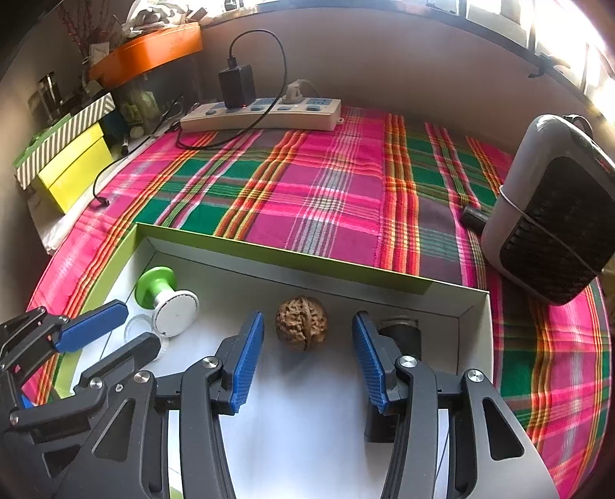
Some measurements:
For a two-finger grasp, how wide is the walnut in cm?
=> Around 2.7 cm across.
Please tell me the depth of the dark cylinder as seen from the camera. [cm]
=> The camera is 10.6 cm from the dark cylinder.
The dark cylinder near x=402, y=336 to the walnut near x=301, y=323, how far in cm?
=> I get 5.1 cm.
